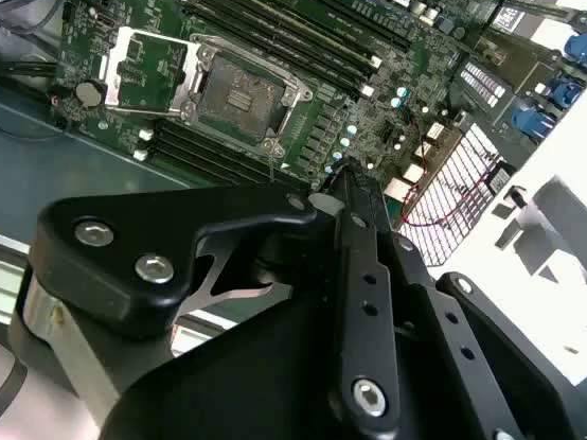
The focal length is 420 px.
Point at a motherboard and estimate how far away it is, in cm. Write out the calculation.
Position in the image: (223, 76)
Edge pixels: (55, 78), (452, 78)
Size in the image = 452 − 55 = 397 px
True size ≈ 32.0 cm
Depth = focal length × true size / size in the image = 420 × 32.0 / 397 = 33.9 cm
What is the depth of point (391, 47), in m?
0.316
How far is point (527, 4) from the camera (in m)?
0.262
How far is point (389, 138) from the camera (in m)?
0.353
